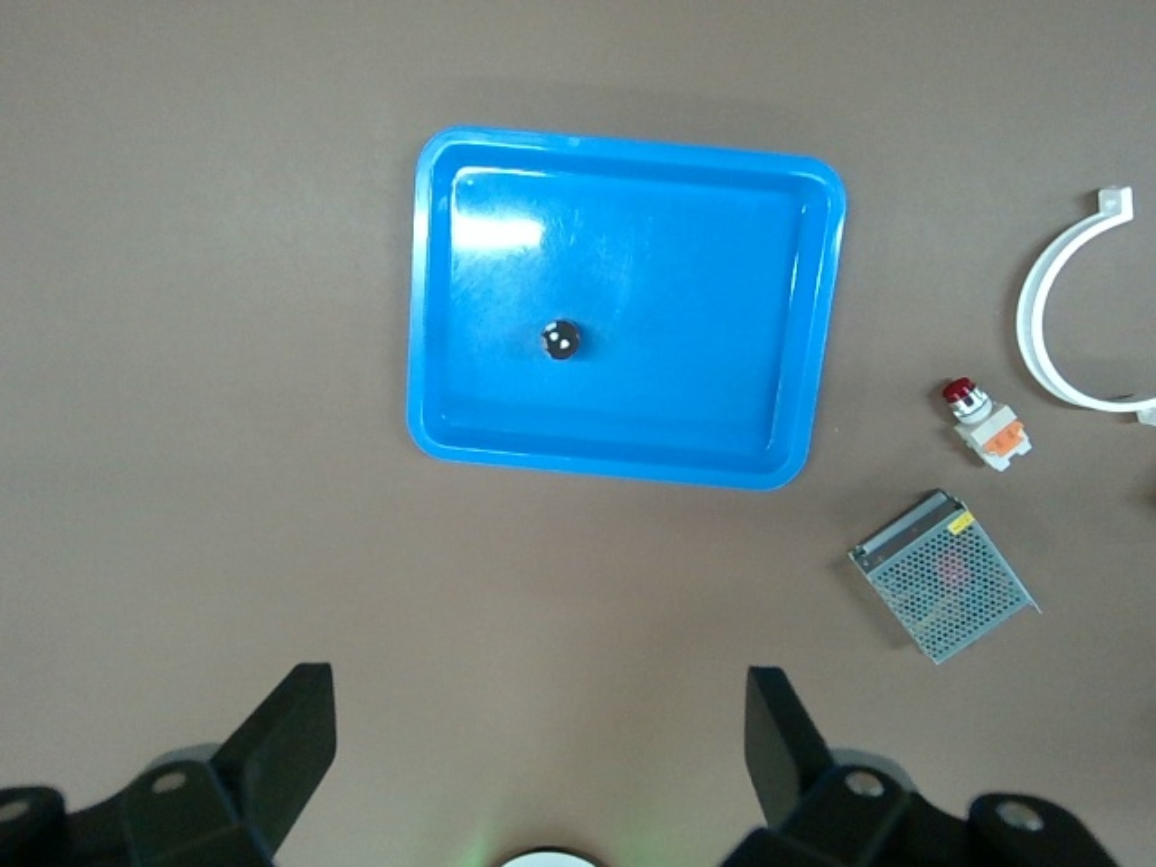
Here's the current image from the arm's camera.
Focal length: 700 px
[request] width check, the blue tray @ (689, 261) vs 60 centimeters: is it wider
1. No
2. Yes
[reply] 1. No
